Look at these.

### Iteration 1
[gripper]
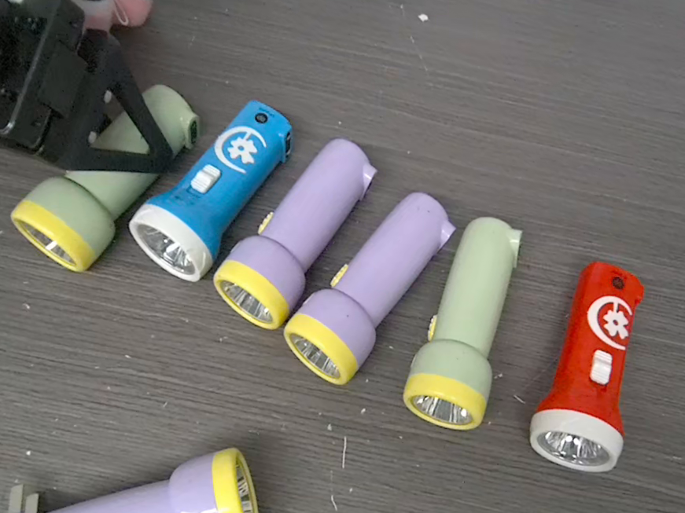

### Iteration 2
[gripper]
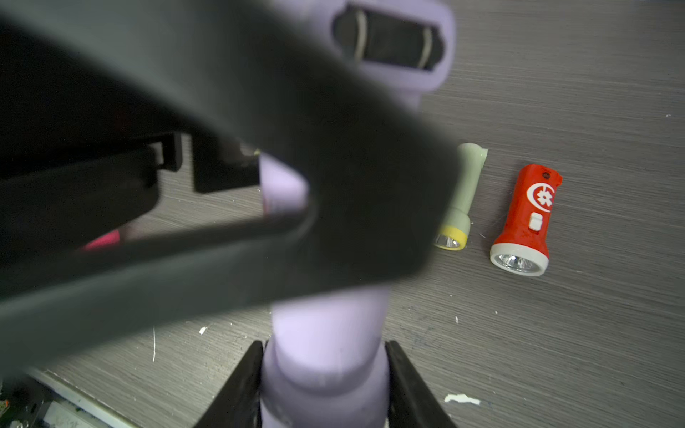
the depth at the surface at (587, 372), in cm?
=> 23.4 cm
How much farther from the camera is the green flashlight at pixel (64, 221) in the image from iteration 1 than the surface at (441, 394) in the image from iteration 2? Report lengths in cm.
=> 6.4 cm
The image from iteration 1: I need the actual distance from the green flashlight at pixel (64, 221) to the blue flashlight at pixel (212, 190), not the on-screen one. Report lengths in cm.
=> 7.9 cm
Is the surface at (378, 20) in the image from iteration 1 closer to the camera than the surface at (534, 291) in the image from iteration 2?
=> no
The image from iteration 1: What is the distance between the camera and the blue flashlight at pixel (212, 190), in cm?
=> 32.7 cm
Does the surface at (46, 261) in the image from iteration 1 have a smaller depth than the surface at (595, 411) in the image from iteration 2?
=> no
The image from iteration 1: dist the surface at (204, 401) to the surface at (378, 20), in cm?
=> 30.9 cm
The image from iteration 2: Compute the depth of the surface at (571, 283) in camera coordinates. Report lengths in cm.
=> 25.6 cm
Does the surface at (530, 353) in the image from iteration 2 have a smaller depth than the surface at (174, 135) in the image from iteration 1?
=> yes
